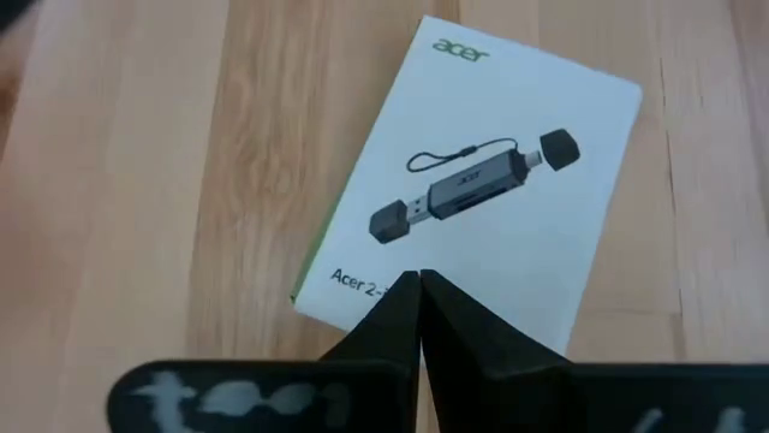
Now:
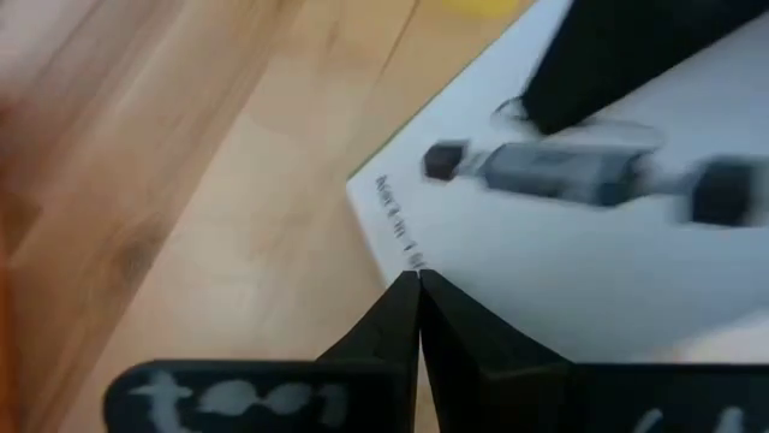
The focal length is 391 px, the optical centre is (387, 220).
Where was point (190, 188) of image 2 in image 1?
[31, 38]
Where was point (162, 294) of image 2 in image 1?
[34, 116]
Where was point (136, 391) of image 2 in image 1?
on the gripper
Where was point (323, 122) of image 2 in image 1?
out of view
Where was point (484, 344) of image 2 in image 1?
on the gripper
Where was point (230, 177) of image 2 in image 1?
[61, 20]
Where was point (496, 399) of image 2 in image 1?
on the gripper
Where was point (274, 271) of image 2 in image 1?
[115, 72]
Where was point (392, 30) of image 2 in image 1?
out of view
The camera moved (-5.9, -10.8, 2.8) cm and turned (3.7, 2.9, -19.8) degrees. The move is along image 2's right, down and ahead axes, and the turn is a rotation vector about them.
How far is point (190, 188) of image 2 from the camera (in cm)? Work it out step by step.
Match in image 1: (31, 38)
Lens distortion: small
With the camera's turn undone = (31, 38) rotated by (-3.7, -2.9, 19.8) degrees = (89, -52)
Parallax in y = -52 - 188 = -240 px
Pixels from centre = -52 - 220 = -272 px
Depth = (focal length * move down - pixels from centre * move ahead) / parallax = (391 * (-10.8) - (-272) * 2.8) / (-240) = (-4222.8 - (-761.6)) / (-240) = -3461.2 / (-240) = 14.4 cm
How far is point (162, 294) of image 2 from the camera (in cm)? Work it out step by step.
Match in image 1: (34, 116)
Lens distortion: small
With the camera's turn undone = (34, 116) rotated by (-3.7, -2.9, 19.8) degrees = (60, 20)
Parallax in y = 20 - 294 = -274 px
Pixels from centre = 20 - 220 = -200 px
Depth = (focal length * move down - pixels from centre * move ahead) / parallax = (391 * (-10.8) - (-200) * 2.8) / (-274) = (-4222.8 - (-560)) / (-274) = -3662.8 / (-274) = 13.4 cm
